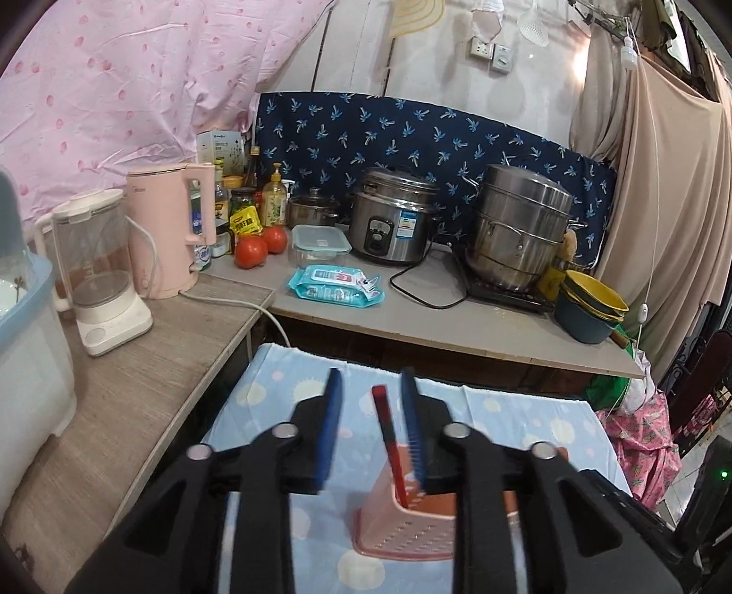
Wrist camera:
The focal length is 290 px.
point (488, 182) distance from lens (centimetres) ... 69
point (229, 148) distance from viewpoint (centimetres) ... 85
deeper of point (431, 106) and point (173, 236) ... point (431, 106)
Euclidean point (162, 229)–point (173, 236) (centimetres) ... 3
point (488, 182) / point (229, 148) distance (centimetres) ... 86
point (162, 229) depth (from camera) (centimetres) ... 41
